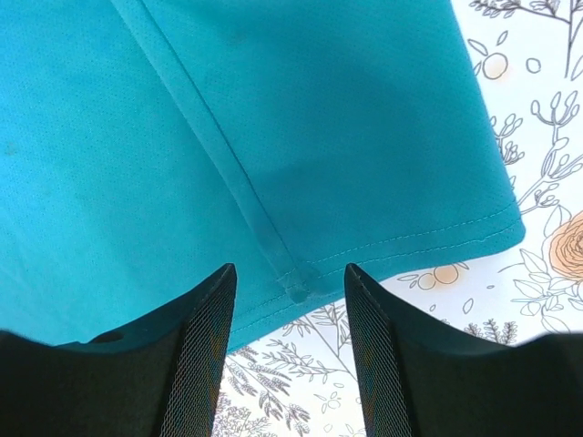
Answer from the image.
The point at (468, 299) is at a depth of 18.1 cm.
Comparing how far the point at (214, 330) and the point at (103, 336) are from the camera, the nearer is the point at (103, 336).
From the lens, the point at (568, 95) is about 13.6 cm away.
